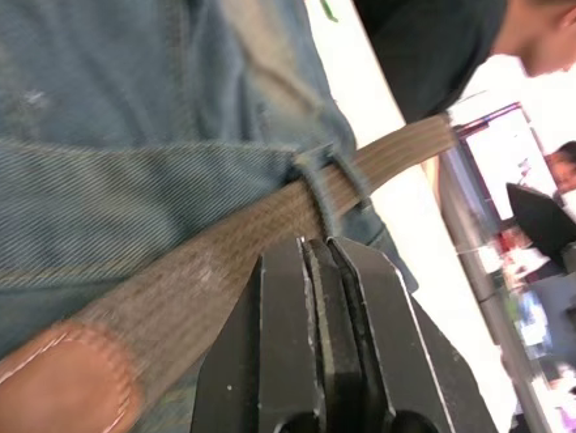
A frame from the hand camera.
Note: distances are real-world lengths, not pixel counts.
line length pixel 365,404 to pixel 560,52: 1.060 meters
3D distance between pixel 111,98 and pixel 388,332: 0.158 meters
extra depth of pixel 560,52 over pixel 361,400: 0.879 meters
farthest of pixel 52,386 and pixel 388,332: pixel 52,386
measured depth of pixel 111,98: 0.189 meters
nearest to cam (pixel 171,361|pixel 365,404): pixel 365,404
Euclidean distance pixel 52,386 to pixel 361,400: 0.090 meters
